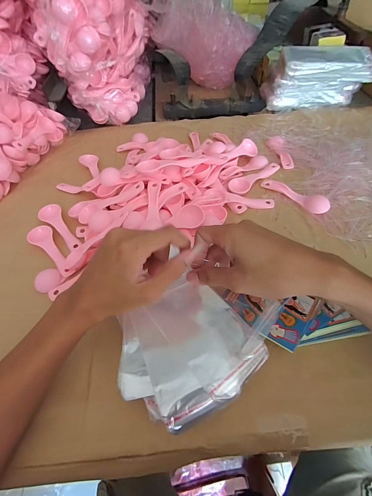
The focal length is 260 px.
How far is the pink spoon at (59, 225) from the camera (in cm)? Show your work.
Edge pixels: (43, 207), (80, 245)
Real size across the line of sight: about 8.5 cm
Size in pixels = sqrt((80 - 43)^2 + (245 - 207)^2) = 53 px
Depth = focal length * real size / size in pixels = 260 * 8.5 / 53 = 41.7 cm
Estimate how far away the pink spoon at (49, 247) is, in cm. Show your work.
Edge pixels: (27, 236), (66, 276)
Real size across the line of sight: about 8.2 cm
Size in pixels = sqrt((66 - 27)^2 + (276 - 236)^2) = 56 px
Depth = focal length * real size / size in pixels = 260 * 8.2 / 56 = 38.1 cm
